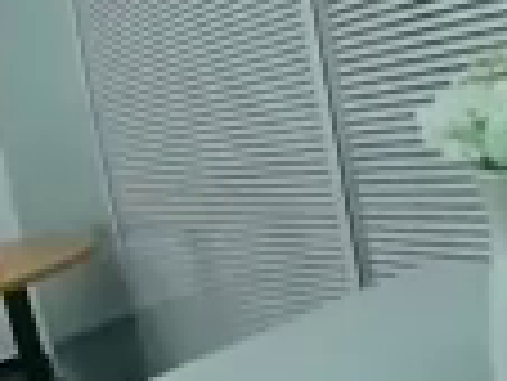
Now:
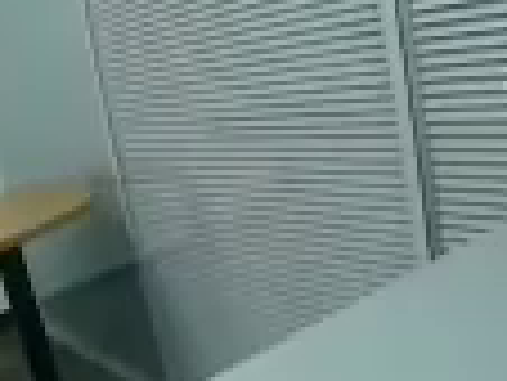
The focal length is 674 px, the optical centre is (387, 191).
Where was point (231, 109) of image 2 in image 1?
[204, 165]
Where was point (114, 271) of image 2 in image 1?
[117, 318]
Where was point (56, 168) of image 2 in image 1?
[65, 220]
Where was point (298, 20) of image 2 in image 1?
[253, 87]
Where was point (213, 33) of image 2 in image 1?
[188, 98]
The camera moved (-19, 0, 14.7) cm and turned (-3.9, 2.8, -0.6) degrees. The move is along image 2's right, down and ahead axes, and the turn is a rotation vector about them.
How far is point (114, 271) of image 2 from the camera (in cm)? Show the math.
Same point in image 1: (117, 318)
Lens distortion: too large to triangulate
Estimated depth: about 210.4 cm
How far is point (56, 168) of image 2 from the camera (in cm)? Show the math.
Same point in image 1: (65, 220)
Lens distortion: too large to triangulate
Estimated depth: about 222.2 cm
